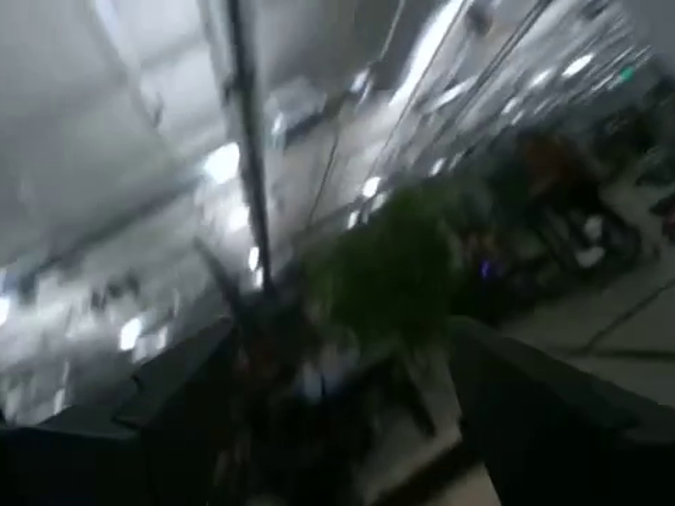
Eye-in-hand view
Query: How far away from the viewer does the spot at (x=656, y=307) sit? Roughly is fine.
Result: Approximately 306 cm.
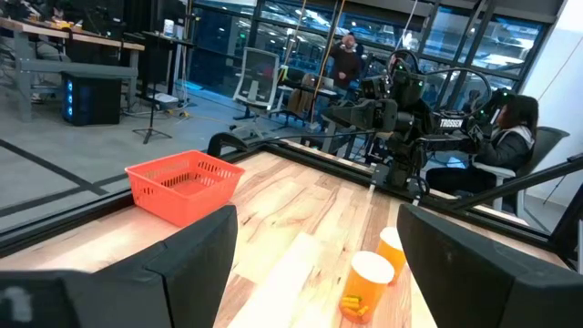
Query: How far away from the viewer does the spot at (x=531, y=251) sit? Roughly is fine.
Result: Approximately 62 cm.
